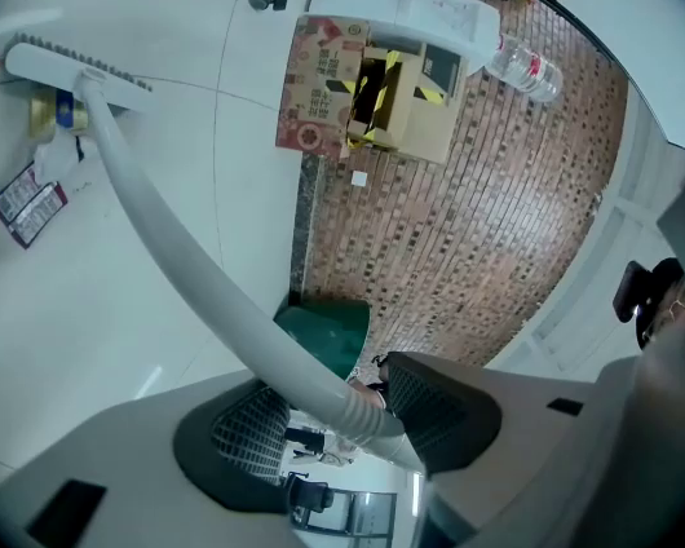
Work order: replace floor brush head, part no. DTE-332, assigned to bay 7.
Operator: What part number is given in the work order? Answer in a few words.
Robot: Part no. DTE-332
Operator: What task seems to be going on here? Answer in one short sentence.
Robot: The gripper seems to be using a long-handled tool to sweep litter on the floor.
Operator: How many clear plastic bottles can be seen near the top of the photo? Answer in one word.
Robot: One
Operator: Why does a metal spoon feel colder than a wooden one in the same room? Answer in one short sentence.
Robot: Metal conducts heat away from your hand faster than wood does.
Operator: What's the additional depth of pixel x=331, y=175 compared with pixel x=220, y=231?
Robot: 58.1cm
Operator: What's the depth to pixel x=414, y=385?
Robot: 7.7cm
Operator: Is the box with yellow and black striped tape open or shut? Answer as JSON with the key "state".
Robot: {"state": "open"}
